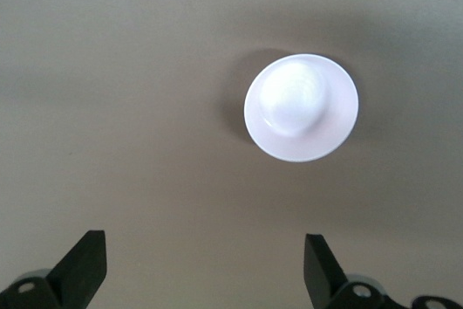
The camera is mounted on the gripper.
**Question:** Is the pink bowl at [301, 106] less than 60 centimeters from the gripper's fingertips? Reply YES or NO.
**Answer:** YES

